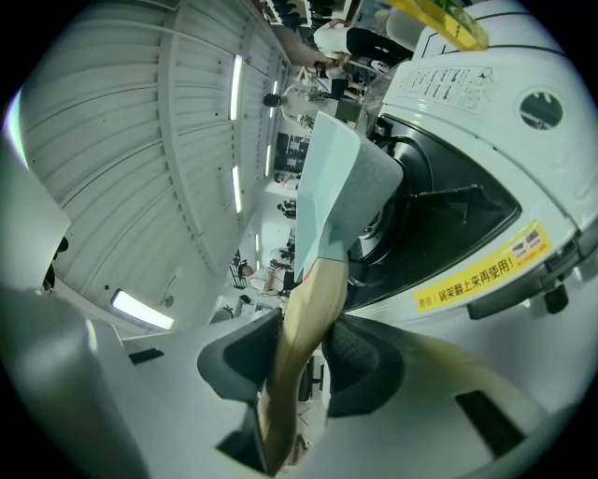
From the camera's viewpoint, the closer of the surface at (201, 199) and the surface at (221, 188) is the surface at (201, 199).
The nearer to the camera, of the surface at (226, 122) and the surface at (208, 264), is the surface at (226, 122).
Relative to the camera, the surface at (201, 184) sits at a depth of 2.35 m.
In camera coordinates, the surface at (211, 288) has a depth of 3.46 m.
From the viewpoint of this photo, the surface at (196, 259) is 2.69 m away.
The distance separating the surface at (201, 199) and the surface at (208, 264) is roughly 1.63 m.
